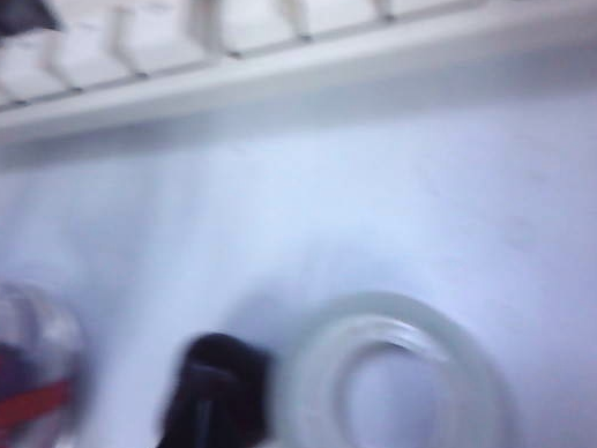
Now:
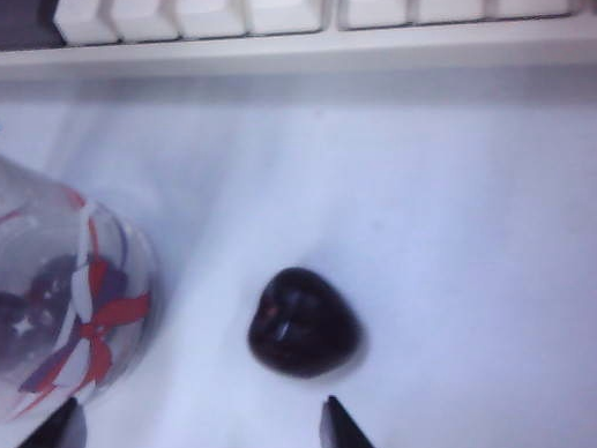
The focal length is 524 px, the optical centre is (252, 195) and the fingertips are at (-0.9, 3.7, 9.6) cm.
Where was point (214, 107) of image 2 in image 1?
[133, 158]
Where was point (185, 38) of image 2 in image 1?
[83, 89]
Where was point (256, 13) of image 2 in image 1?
[140, 52]
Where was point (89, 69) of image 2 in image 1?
out of view
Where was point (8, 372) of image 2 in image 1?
out of view
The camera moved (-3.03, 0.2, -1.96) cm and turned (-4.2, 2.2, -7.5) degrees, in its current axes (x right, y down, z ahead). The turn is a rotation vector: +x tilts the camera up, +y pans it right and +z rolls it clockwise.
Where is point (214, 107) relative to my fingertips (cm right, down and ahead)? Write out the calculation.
In image 1: (133, 158)
Lens distortion: small
Corrected for the turn = (133, 158) rotated by (4.2, -2.2, 7.5) degrees = (119, 102)
Parallax in x = 119 − 214 = -95 px
Pixels from centre = 119 − 252 = -133 px
Depth = (focal length × move right − pixels from centre × move ahead) ÷ parallax = (524 × (-3.03) − (-133) × (-1.96)) ÷ (-95) = (-1587.72 − 260.68) ÷ (-95) = -1848.4 ÷ (-95) = 19.5 cm
Right of the camera = (x − centre x) × depth ÷ focal length = (214 − 252) × 19.5 ÷ 524 = -1.4 cm
Down from the camera = (y − centre y) × depth ÷ focal length = (107 − 195) × 19.5 ÷ 524 = -3.3 cm
From the fingertips = (right, down, depth) − fingertips = (-1.4, -3.3, 19.5) − (-0.9, 3.7, 9.6) = (-0.5, -7.0, 9.9) cm
Between the fingers? no
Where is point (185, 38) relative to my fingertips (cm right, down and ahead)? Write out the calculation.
In image 1: (83, 89)
Lens distortion: small
Corrected for the turn = (83, 89) rotated by (4.2, -2.2, 7.5) degrees = (75, 23)
Parallax in x = 75 − 185 = -110 px
Pixels from centre = 75 − 252 = -177 px
Depth = (focal length × move right − pixels from centre × move ahead) ÷ parallax = (524 × (-3.03) − (-177) × (-1.96)) ÷ (-110) = (-1587.72 − 346.92) ÷ (-110) = -1934.64 ÷ (-110) = 17.6 cm
Right of the camera = (x − centre x) × depth ÷ focal length = (185 − 252) × 17.6 ÷ 524 = -2.3 cm
Down from the camera = (y − centre y) × depth ÷ focal length = (38 − 195) × 17.6 ÷ 524 = -5.3 cm
From the fingertips = (right, down, depth) − fingertips = (-2.3, -5.3, 17.6) − (-0.9, 3.7, 9.6) = (-1.4, -9.0, 8.0) cm
Between the fingers? no
